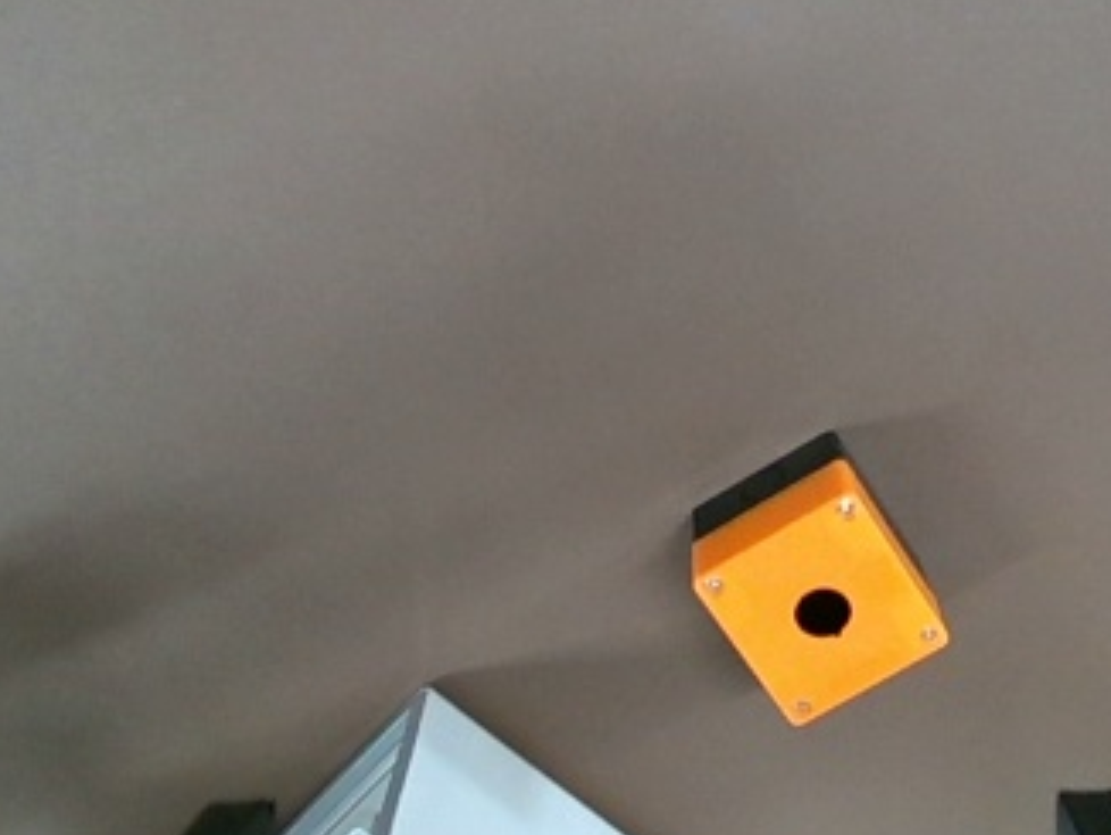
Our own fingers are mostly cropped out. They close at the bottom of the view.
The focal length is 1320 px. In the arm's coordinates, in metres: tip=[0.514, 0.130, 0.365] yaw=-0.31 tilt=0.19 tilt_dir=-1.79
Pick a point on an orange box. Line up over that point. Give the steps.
Orange box: pixel (809, 581)
Going straight down, the gripper lands at: (698, 205)
Gap right in the image ≈ 0.039 m
Gap up in the image ≈ -0.132 m
Image right, in the arm's axes = (cos(yaw), sin(yaw)) = (cos(-0.31), sin(-0.31)) = (0.952, -0.305)
Image up, in the arm's axes = (-sin(yaw), cos(yaw)) = (0.305, 0.952)
Move = gap right × image right + gap up × image up = 0.039 × (0.952, -0.305) + (-0.132) × (0.305, 0.952) = (-0.003, -0.138) m
Target = tip + move = (0.514, 0.130) + (-0.003, -0.138) = (0.511, -0.008) m
Distance to move = √((-0.003)² + (-0.138)²) = 0.138 m
Lined up to begin with (within 0.02 m)? 0.138 ≥ 0.02, so no
